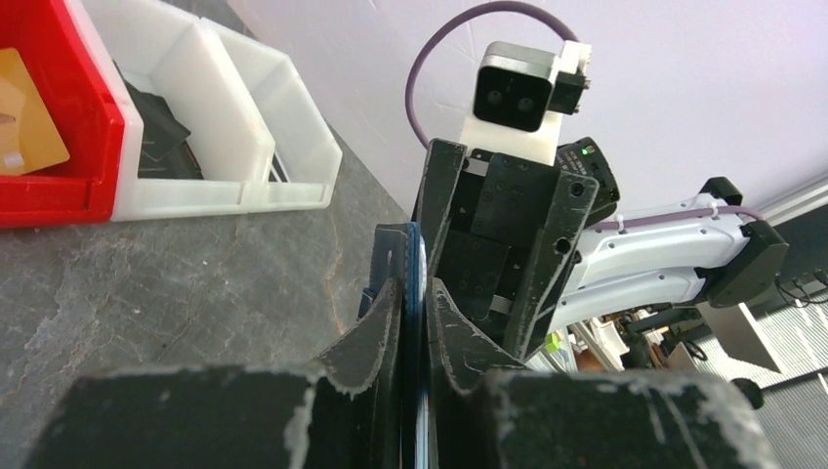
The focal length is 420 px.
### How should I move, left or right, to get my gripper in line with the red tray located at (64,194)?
left

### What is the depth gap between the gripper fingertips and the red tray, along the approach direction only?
about 3.7 inches

